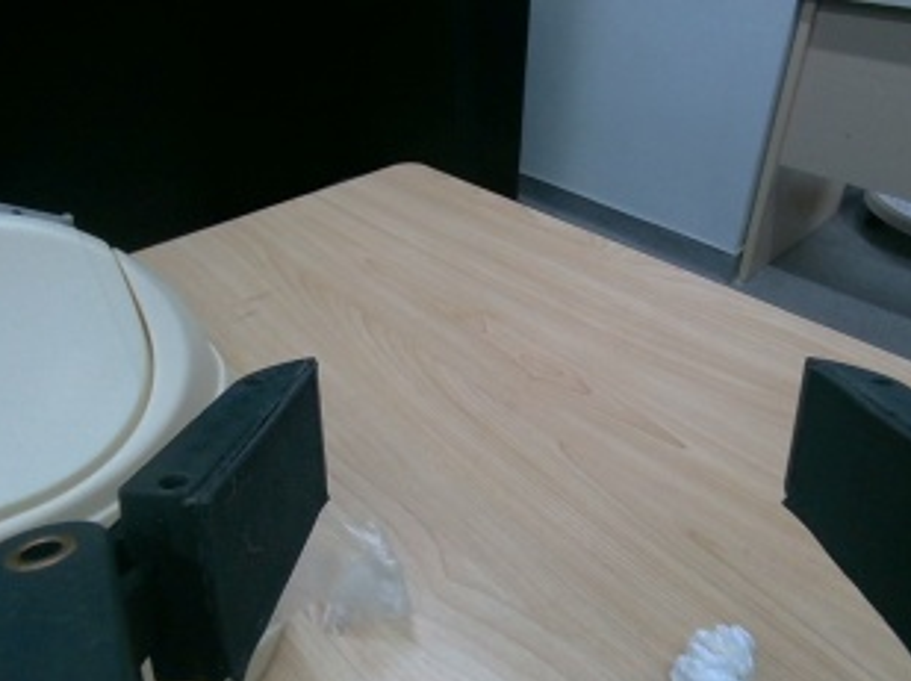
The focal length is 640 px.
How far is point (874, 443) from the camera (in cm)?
7.9
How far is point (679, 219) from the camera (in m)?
1.685
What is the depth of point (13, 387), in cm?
17.7
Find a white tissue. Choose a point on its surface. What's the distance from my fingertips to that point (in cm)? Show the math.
Where the fingertips would meet: pixel (553, 390), depth ~ 11.2 cm
White tissue: pixel (714, 670), depth ~ 25.1 cm
Forward = object depth - fingertip depth = 25.1 - 11.2 = 13.9 cm
Right of the fingertips ~ 7.5 cm
Down from the fingertips ~ 11.9 cm
Distance = sqrt(forward**2 + right**2 + down**2) = sqrt(13.9**2 + 7.5**2 + 11.9**2) = 19.8 cm
